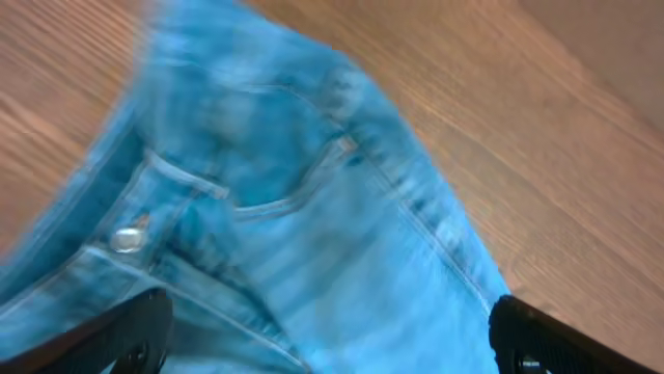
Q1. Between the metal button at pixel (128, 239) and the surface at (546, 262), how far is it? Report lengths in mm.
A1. roughly 360 millimetres

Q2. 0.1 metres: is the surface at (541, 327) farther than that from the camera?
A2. no

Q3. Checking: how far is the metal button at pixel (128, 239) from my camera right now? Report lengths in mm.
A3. roughly 233 millimetres

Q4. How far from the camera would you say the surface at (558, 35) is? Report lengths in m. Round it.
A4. roughly 0.36 metres

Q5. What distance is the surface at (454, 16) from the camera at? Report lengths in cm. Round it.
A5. roughly 34 centimetres

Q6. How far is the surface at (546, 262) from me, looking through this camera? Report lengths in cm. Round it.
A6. roughly 32 centimetres

